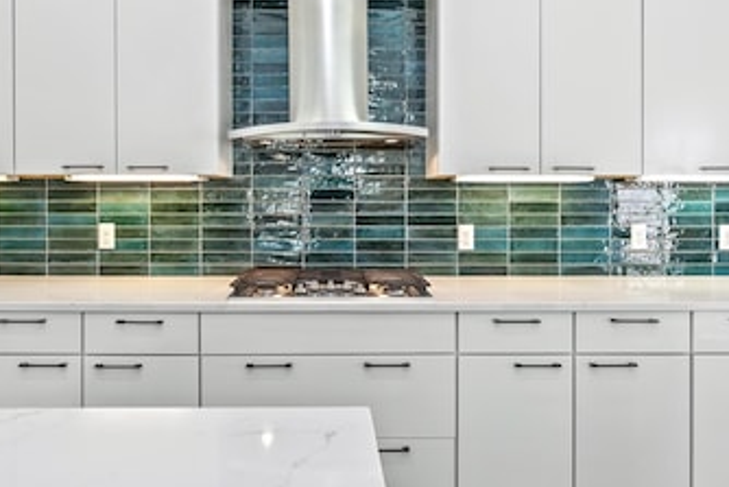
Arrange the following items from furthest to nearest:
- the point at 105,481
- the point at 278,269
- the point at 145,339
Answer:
the point at 278,269
the point at 145,339
the point at 105,481

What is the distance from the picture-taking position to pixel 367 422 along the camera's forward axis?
55.4 inches

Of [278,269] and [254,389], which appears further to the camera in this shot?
[278,269]

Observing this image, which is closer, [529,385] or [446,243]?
[529,385]

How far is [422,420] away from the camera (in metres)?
2.86

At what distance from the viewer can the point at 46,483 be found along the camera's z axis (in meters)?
1.10

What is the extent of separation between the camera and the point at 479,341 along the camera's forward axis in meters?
2.85

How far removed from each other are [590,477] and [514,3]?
5.75 ft

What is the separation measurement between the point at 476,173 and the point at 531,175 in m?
0.21

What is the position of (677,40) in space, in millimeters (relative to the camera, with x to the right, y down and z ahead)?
(1196, -780, 3076)

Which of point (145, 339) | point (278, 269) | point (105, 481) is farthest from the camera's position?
point (278, 269)

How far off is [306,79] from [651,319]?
5.10ft

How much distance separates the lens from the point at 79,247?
11.3 ft

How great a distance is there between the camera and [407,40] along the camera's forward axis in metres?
3.46

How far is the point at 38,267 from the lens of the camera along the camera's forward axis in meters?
3.45

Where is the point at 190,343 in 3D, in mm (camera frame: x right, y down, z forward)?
(-605, 346, 2800)

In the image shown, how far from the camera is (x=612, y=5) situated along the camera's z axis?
10.1ft

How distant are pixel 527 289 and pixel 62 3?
213 cm

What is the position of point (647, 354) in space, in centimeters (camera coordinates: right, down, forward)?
(98, 38, 288)

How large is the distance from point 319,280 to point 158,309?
2.31 ft

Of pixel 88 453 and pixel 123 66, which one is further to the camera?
pixel 123 66

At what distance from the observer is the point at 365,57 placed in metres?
3.18

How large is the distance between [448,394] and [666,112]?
136cm
